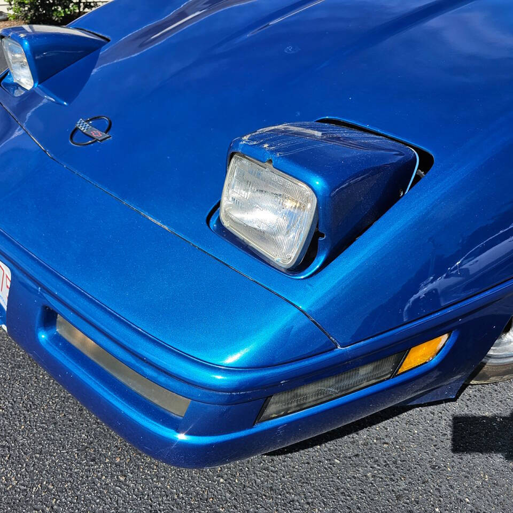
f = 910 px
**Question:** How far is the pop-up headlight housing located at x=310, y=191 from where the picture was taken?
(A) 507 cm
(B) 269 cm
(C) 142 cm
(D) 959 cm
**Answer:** C

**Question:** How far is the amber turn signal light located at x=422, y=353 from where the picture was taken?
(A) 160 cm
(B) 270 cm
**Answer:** A

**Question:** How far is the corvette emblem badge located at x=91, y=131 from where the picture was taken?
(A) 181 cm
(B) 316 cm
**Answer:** A

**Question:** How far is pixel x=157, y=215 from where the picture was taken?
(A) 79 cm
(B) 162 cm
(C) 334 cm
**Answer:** B

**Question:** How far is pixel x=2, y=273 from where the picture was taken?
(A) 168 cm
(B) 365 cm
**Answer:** A

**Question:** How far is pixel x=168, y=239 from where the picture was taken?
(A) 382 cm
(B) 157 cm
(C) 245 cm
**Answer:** B

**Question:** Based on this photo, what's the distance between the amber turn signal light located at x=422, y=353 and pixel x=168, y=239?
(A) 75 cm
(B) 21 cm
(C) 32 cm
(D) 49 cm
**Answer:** D

